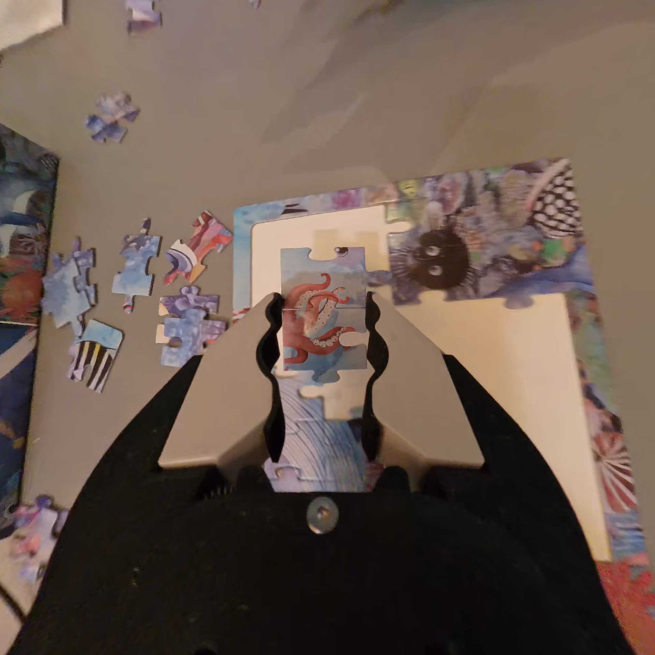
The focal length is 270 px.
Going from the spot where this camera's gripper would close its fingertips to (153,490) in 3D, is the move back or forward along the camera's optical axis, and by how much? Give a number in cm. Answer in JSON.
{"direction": "back", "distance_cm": 9.5}

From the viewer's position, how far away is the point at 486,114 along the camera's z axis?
0.178m

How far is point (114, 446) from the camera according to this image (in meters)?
0.066

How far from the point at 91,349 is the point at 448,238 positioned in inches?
10.45

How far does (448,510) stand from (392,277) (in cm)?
14.1

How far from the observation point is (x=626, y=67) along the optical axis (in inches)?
6.56

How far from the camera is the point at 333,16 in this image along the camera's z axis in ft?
0.691

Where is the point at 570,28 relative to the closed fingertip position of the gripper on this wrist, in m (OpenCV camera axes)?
(0.156, -0.177, 0.023)

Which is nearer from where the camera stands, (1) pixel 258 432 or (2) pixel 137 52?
(1) pixel 258 432

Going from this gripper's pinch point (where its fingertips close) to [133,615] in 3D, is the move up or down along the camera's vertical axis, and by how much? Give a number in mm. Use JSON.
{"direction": "down", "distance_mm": 56}

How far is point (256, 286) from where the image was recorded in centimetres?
19.1

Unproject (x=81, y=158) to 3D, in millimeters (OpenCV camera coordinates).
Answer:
(-213, -147, 238)

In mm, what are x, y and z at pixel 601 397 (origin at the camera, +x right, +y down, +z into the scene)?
(145, 37, 146)

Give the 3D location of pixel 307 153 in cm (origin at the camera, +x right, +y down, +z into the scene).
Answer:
(-1.5, -12.6, 19.9)

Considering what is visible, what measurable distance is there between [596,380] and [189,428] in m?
0.195

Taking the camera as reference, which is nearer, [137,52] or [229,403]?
[229,403]

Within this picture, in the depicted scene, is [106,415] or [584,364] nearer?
[584,364]

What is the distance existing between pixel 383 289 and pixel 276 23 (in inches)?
9.33

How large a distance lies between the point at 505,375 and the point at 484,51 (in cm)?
21.4

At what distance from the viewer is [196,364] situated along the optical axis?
3.53 inches

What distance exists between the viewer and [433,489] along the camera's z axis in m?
0.064

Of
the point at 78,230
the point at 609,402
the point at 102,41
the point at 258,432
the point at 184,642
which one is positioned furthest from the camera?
the point at 102,41

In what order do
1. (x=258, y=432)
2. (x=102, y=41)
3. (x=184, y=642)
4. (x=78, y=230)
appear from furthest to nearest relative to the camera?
(x=102, y=41) → (x=78, y=230) → (x=258, y=432) → (x=184, y=642)

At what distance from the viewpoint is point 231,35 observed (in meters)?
0.227

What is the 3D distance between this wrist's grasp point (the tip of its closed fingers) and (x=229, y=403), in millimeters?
88

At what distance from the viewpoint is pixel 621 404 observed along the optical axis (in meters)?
0.144

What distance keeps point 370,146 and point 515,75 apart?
0.330 feet
